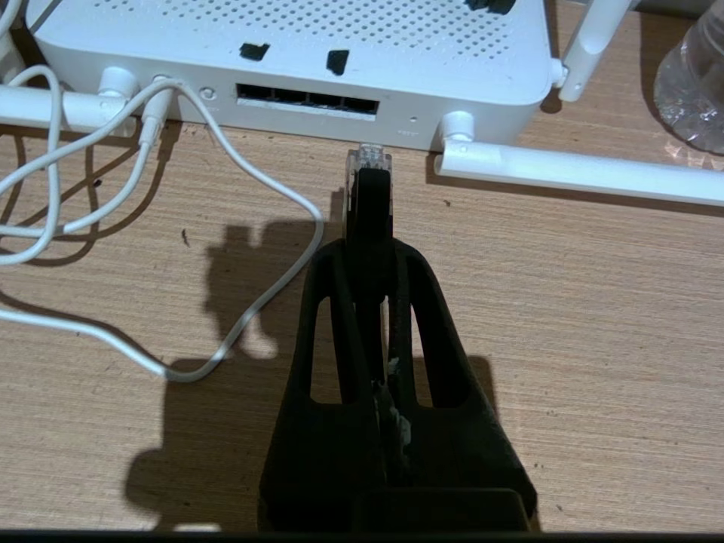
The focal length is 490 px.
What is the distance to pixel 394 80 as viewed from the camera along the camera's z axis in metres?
0.18

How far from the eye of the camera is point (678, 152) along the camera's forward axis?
22.9 centimetres

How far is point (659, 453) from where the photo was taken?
0.18 metres

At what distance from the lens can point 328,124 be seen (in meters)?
0.20

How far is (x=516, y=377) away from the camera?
0.18 meters

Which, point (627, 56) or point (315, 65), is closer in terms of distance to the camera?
point (315, 65)

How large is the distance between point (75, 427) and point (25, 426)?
0.050ft

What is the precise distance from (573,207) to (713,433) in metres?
0.10

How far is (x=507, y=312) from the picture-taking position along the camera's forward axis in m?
0.19

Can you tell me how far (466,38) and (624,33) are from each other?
11.6 cm

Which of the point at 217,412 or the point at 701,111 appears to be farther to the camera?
the point at 701,111

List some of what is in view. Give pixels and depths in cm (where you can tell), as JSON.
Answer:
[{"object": "ethernet cable", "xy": [368, 160]}, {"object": "router", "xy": [292, 44], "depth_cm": 17.5}]

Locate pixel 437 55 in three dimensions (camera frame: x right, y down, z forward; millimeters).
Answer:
(27, -79, 183)

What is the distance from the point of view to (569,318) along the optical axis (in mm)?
190

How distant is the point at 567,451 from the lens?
0.17 m

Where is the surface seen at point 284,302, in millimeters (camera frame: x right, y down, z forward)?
(-28, 11, 172)

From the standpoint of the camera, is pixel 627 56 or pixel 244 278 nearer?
pixel 244 278
